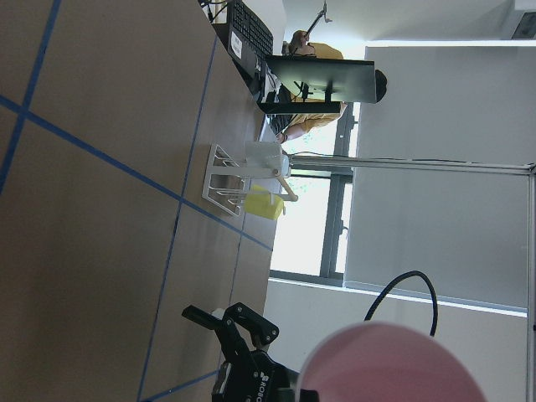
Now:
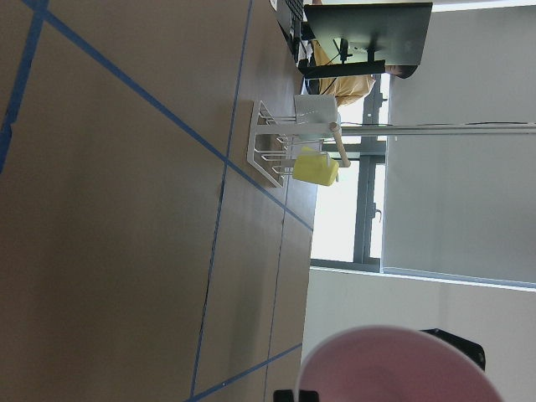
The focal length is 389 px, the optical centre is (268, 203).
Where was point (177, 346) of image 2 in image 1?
[127, 358]
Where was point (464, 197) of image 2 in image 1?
[423, 219]
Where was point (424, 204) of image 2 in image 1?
[386, 224]
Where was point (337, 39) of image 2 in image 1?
[298, 82]
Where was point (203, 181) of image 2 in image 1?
[158, 219]
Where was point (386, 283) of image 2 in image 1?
[348, 298]
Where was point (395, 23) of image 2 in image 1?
[345, 75]
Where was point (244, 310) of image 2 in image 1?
[194, 326]
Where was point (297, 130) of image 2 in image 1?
[248, 172]
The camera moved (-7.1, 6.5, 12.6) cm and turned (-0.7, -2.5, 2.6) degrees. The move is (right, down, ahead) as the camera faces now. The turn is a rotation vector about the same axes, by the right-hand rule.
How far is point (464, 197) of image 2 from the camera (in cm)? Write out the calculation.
Same point in image 1: (423, 219)
Lens distortion: small
Corrected for the turn = (423, 219) rotated by (0.7, 2.5, -2.6) degrees = (443, 207)
Shift in x = 443 − 464 = -21 px
Pixels from centre = 443 − 268 = 175 px
Depth = (focal length × move right − pixels from centre × move ahead) / shift = (389 × (-7.1) − 175 × 12.6) / (-21) = (-2761.9 − 2205) / (-21) = -4966.9 / (-21) = 236.5 cm
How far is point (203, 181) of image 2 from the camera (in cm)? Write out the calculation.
Same point in image 1: (158, 219)
Lens distortion: small
Corrected for the turn = (158, 219) rotated by (0.7, 2.5, -2.6) degrees = (177, 219)
Shift in y = 219 − 181 = 38 px
Pixels from centre = 219 − 203 = 16 px
Depth = (focal length × move down − pixels from centre × move ahead) / shift = (389 × 6.5 − 16 × 12.6) / 38 = (2528.5 − 201.6) / 38 = 2326.9 / 38 = 61.2 cm
